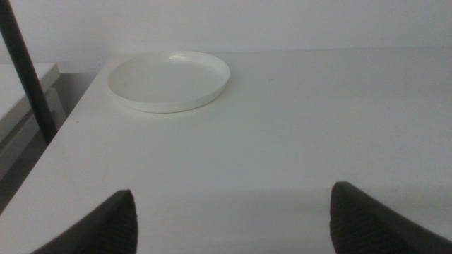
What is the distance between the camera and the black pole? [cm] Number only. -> 37.9
